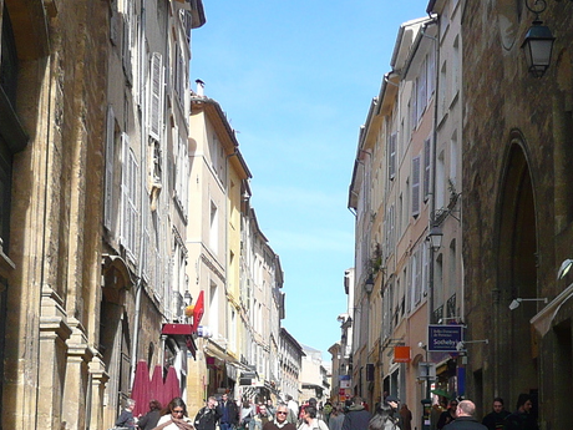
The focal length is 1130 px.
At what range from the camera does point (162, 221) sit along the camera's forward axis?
30540 mm

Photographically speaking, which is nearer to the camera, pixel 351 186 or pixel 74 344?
pixel 74 344

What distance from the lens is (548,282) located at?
18.5 metres

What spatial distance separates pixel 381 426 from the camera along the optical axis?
50.7 ft

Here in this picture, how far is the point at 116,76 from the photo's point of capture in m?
21.2

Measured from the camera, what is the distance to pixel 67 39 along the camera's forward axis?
15.3 m

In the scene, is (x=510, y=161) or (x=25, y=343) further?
(x=510, y=161)

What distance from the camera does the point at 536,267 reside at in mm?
21332

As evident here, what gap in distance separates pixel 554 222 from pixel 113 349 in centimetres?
915

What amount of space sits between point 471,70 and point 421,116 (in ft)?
31.6

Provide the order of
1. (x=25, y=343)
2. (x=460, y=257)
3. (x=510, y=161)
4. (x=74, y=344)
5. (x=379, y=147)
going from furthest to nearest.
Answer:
(x=379, y=147) > (x=460, y=257) > (x=510, y=161) > (x=74, y=344) > (x=25, y=343)

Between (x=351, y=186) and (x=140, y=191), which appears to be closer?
(x=140, y=191)

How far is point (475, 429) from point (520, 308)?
10174 millimetres

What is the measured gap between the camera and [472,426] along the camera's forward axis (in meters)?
11.8

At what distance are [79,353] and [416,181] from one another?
22.3 meters

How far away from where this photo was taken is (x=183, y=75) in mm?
35750

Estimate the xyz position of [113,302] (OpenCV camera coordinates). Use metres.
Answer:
(-3.32, 1.70, 21.90)

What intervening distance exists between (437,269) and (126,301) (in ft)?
37.9

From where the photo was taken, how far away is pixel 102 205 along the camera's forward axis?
19064 mm

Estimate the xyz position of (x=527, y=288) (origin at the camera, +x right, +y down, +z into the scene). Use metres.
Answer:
(4.89, 1.49, 22.67)

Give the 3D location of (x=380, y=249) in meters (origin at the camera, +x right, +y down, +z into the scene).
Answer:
(4.05, 1.51, 48.44)

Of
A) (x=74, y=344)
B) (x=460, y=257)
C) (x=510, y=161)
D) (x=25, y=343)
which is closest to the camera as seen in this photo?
(x=25, y=343)

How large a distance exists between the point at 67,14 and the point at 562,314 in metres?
8.73
